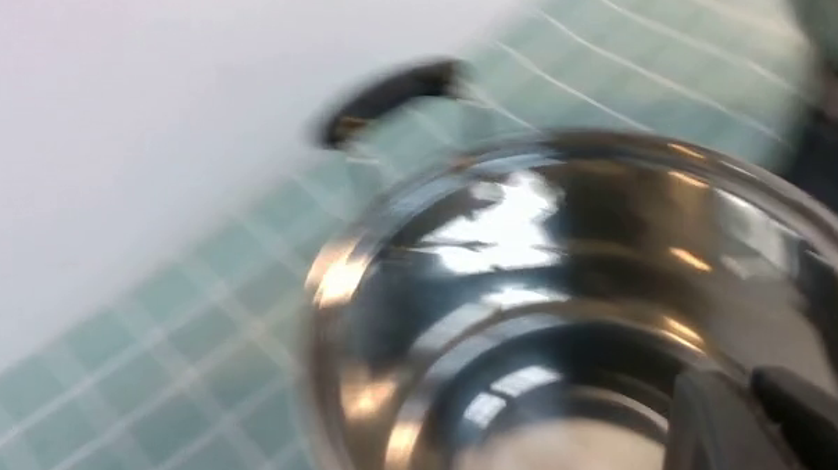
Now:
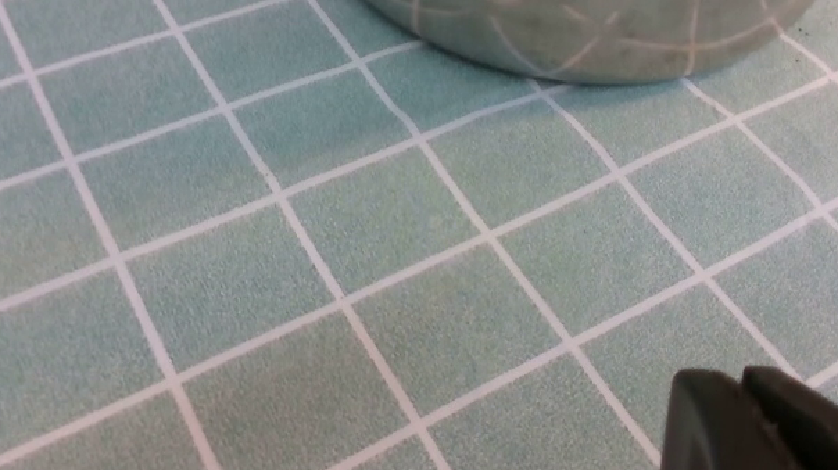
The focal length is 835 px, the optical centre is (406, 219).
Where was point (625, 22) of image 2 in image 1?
out of view
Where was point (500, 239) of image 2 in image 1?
out of view
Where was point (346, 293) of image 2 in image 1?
out of view
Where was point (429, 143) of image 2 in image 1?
out of view
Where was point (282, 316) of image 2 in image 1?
out of view
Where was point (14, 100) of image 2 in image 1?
out of view
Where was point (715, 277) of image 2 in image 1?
out of view
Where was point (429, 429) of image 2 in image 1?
out of view
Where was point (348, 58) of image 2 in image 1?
out of view
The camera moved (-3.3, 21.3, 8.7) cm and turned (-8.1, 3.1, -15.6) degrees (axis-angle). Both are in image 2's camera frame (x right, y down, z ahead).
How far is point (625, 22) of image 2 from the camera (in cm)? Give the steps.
In image 1: out of view, so can't triangulate
Estimated depth ≈ 27.5 cm
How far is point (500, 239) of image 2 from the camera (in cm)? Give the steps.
In image 1: out of view, so can't triangulate
Estimated depth ≈ 25.6 cm
